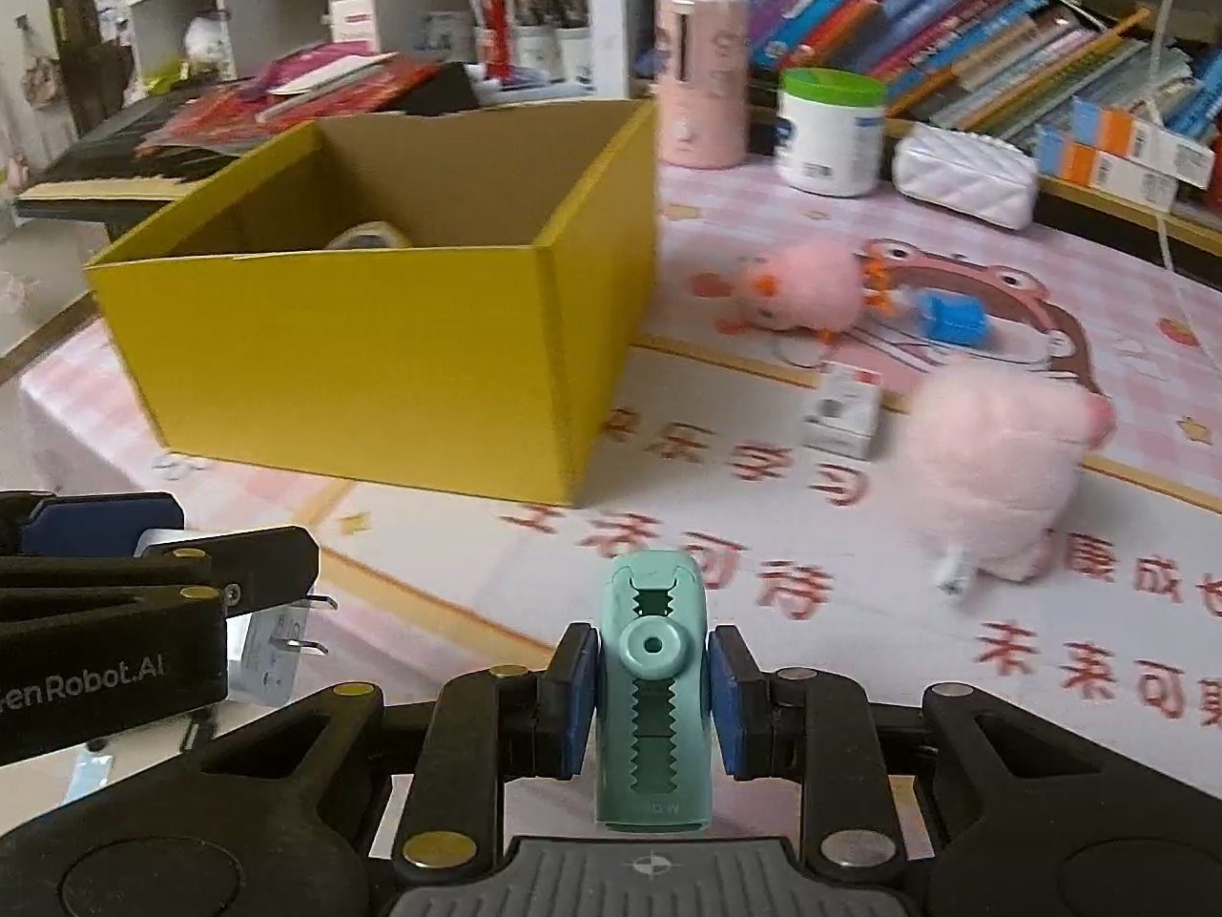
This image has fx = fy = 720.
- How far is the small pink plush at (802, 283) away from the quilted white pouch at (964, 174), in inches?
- approx. 10.6 in
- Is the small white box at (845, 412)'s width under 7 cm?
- yes
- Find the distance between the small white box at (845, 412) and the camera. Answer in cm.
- approx. 32.4 cm
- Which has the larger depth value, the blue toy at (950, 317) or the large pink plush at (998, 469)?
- the blue toy
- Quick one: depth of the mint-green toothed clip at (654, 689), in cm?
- approx. 13.3 cm
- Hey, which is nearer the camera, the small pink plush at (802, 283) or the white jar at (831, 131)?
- the small pink plush
